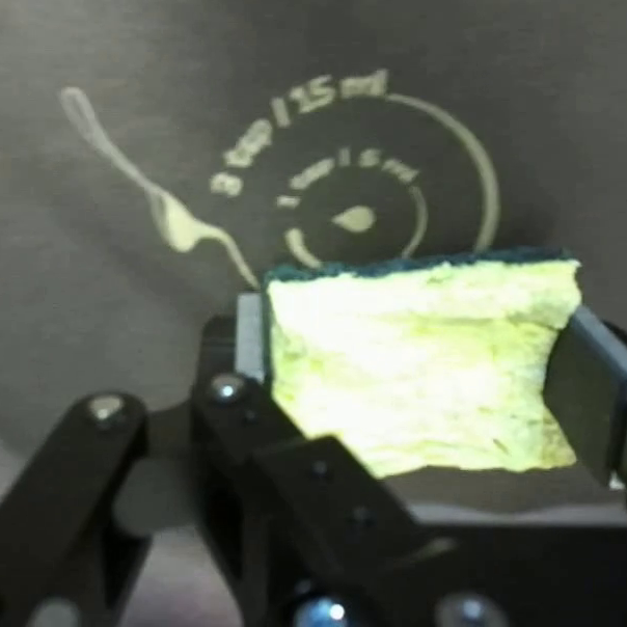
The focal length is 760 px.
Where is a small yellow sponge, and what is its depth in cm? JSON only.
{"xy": [410, 343], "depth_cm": 15.6}
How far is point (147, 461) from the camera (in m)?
0.112
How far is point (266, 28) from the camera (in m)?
0.145
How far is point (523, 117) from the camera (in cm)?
15.2
